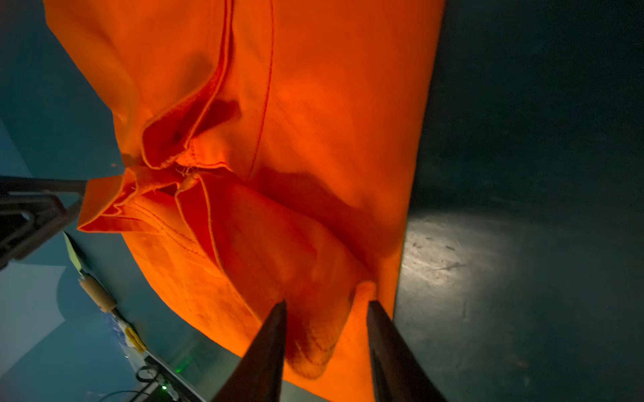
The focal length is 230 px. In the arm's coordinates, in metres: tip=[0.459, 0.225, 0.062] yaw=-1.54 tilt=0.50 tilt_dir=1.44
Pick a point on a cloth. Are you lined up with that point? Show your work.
Cloth: pixel (265, 99)
Where the gripper would land: (320, 317)
Gap right in the image ≈ -0.045 m
Gap up in the image ≈ 0.078 m
Image right, in the arm's axes = (cos(yaw), sin(yaw)) = (cos(-1.54), sin(-1.54)) = (0.031, -1.000)
Image up, in the arm's axes = (-sin(yaw), cos(yaw)) = (1.000, 0.031)
Move = gap right × image right + gap up × image up = -0.045 × (0.031, -1.000) + 0.078 × (1.000, 0.031) = (0.077, 0.047) m
Target = tip + move = (0.459, 0.225) + (0.077, 0.047) = (0.536, 0.272) m
Distance to move = √(0.077² + 0.047²) = 0.090 m
Lined up (within 0.02 m)? 0.090 ≥ 0.02, so no
